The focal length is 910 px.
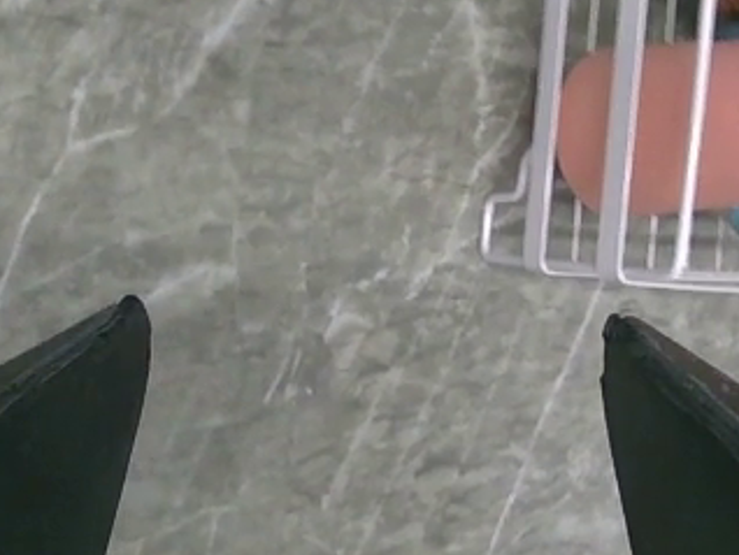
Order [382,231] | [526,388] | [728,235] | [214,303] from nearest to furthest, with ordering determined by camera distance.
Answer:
[214,303] → [382,231] → [526,388] → [728,235]

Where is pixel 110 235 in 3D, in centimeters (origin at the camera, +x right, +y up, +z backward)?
(-11.0, 1.8, -39.1)

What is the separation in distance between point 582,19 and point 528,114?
0.214 ft

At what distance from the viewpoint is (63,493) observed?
118 mm

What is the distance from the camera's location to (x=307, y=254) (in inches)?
17.09

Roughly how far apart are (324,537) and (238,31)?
0.803ft

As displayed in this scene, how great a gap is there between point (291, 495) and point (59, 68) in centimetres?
22.1

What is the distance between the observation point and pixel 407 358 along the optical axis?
46.5cm

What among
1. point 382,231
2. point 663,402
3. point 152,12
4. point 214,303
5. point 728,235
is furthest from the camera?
point 728,235

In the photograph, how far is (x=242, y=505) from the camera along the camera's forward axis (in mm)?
432

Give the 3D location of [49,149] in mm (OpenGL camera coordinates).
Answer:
(-131, 53, -376)

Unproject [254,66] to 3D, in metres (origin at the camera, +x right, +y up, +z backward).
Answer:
(-0.052, 0.097, -0.412)

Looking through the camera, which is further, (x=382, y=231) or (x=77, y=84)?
(x=382, y=231)

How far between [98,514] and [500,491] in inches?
15.47

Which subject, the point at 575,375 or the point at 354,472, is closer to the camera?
the point at 354,472

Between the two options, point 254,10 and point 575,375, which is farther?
point 575,375

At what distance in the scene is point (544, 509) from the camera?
51.6cm

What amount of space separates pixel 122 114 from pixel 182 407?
5.17 inches

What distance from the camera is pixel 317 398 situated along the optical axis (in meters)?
0.444

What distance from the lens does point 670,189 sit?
1.243 feet

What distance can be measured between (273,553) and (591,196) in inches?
8.94

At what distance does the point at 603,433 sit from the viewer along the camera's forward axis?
53.1 cm

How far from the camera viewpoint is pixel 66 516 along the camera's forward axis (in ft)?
0.392
